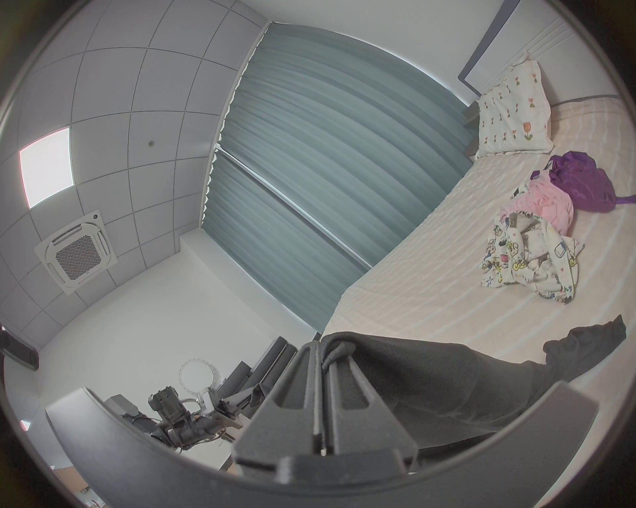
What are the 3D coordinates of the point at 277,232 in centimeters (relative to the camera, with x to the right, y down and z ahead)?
(-51.3, -27.4, 216.9)

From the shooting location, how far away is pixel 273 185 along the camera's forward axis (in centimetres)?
188.4

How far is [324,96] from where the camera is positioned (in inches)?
48.99

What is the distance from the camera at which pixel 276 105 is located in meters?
1.434

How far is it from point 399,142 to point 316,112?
32.65 inches

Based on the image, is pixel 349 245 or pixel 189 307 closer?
pixel 349 245

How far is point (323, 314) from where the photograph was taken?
2483 mm

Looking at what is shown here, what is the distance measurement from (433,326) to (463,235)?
0.424 metres

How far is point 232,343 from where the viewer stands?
221.3 cm

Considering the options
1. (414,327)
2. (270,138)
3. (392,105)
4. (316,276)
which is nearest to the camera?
(414,327)

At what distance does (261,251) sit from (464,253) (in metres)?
2.362

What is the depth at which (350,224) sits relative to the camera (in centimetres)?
173.0

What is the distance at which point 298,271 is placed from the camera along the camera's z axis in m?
2.311

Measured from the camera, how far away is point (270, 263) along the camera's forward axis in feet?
8.091

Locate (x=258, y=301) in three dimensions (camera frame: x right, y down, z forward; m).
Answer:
(-0.923, 0.746, 2.579)

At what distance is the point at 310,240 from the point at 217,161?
1.786 meters

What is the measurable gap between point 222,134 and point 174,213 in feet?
4.502

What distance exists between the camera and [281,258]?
2.331 meters

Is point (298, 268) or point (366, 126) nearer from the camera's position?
point (366, 126)

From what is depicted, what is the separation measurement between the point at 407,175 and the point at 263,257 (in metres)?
2.111

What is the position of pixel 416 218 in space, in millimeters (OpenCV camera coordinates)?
(921, -330, 1443)

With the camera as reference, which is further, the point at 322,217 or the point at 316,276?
the point at 316,276

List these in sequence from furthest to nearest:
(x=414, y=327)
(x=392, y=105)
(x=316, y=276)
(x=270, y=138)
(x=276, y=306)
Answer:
(x=276, y=306)
(x=316, y=276)
(x=270, y=138)
(x=392, y=105)
(x=414, y=327)
